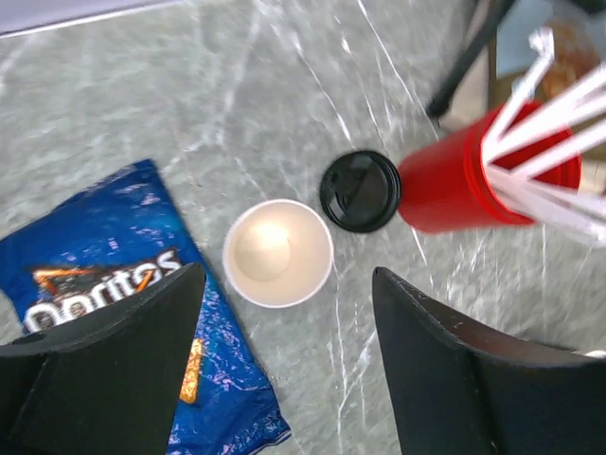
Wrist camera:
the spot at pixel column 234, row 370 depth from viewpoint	37 cm.
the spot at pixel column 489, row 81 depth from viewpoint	44 cm.
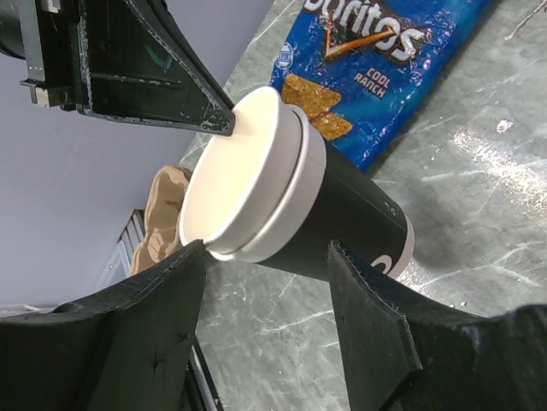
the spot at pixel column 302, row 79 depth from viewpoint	35 cm.
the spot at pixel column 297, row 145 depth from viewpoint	15 cm.
